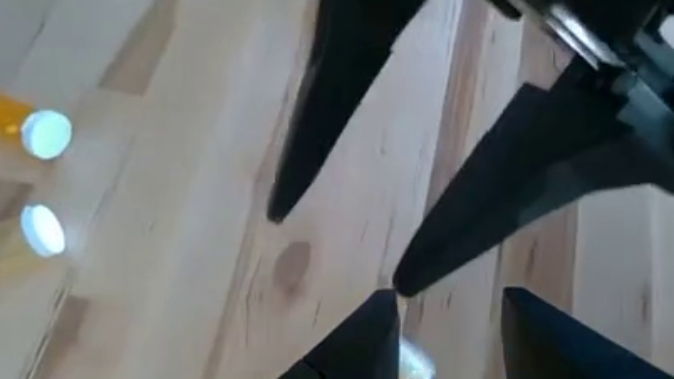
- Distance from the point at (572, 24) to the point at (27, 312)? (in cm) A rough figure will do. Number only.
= 30
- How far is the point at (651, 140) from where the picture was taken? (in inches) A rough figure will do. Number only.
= 5
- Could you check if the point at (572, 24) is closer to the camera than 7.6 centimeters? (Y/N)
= N
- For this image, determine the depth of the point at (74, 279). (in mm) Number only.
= 304
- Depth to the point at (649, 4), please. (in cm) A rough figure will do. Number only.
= 11
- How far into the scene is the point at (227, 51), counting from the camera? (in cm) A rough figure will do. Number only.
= 37
